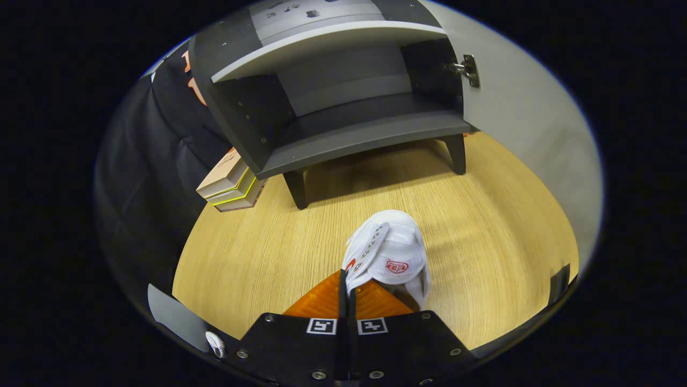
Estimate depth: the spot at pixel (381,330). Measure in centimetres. 5.9
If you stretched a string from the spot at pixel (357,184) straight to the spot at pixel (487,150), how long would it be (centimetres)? 31.8
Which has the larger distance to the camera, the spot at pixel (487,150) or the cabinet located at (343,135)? spot at pixel (487,150)
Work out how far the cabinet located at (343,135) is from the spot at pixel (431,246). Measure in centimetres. 21.9
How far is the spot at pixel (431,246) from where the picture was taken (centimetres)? 20.6
